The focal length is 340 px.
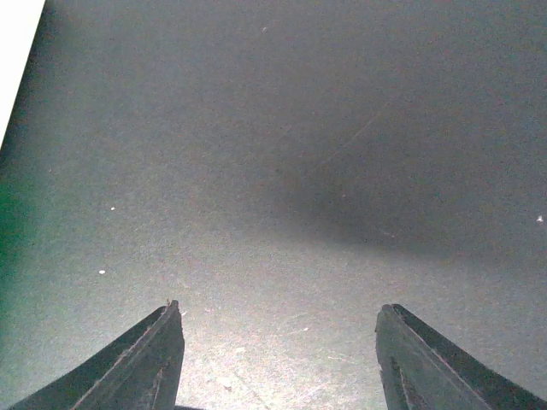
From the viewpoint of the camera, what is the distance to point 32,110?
172 mm

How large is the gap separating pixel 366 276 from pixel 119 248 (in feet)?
0.390

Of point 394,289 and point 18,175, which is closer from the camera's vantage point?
point 394,289

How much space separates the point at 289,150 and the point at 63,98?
0.392 feet

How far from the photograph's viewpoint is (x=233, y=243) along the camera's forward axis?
15.6cm

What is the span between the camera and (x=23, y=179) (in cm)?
17.3

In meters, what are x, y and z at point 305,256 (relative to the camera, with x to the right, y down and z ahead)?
(0.016, 0.023, 0.151)

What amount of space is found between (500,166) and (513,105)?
0.026 metres

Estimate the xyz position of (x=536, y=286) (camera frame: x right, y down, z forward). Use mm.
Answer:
(110, 33, 136)

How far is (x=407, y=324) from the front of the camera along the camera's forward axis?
0.247ft

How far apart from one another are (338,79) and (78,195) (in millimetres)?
139

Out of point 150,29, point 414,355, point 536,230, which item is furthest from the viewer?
point 150,29

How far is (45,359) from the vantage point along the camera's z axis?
0.564 feet

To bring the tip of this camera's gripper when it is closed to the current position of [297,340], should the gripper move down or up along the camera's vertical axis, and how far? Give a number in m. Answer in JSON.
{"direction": "down", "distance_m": 0.028}

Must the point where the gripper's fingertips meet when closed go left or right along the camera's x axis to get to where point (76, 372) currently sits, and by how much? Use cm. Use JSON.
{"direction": "left", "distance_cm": 3.7}

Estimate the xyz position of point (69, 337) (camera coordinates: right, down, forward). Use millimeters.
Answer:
(-103, 68, 170)

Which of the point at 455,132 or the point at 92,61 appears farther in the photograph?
the point at 92,61

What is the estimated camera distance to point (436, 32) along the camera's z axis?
0.465 feet

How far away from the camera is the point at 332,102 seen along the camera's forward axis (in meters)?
0.148

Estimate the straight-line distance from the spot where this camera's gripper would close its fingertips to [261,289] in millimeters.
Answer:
59

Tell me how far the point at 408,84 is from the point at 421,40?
2.0 centimetres

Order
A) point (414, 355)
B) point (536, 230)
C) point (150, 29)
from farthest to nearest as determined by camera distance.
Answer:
1. point (150, 29)
2. point (536, 230)
3. point (414, 355)

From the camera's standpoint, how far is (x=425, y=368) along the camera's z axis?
6.5 centimetres

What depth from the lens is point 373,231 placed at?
0.146 metres

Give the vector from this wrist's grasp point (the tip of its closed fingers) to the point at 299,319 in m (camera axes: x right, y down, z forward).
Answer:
(0.011, 0.018, 0.056)

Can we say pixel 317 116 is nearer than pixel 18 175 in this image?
Yes

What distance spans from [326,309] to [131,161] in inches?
4.58
